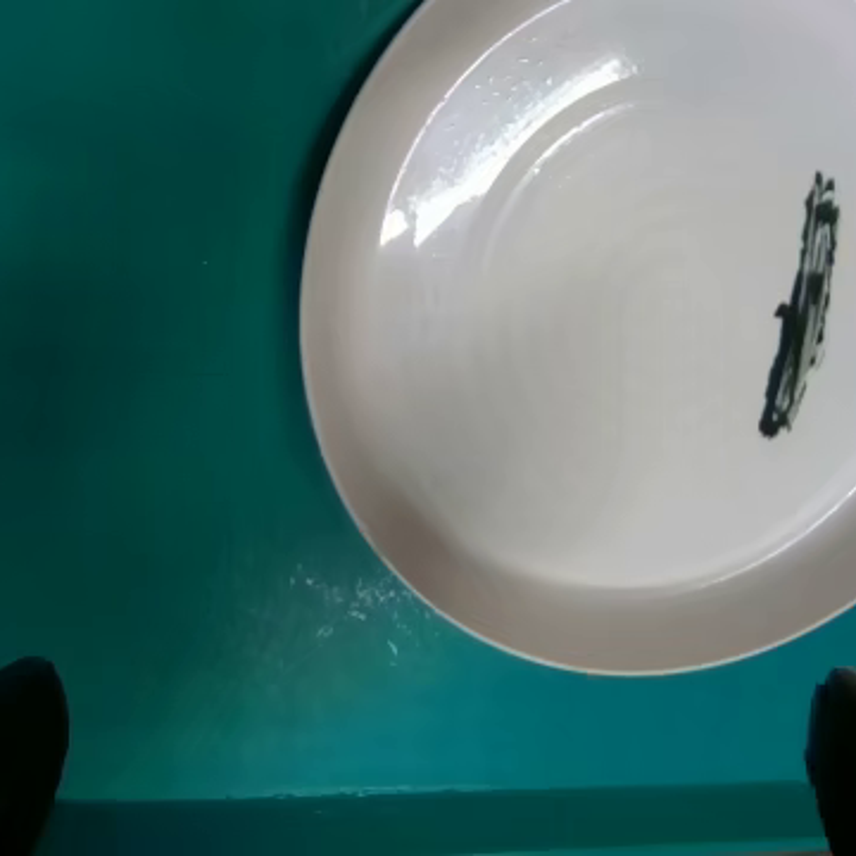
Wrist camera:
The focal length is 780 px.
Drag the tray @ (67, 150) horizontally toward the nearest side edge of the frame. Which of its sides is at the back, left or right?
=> right
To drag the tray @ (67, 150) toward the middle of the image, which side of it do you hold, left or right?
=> right
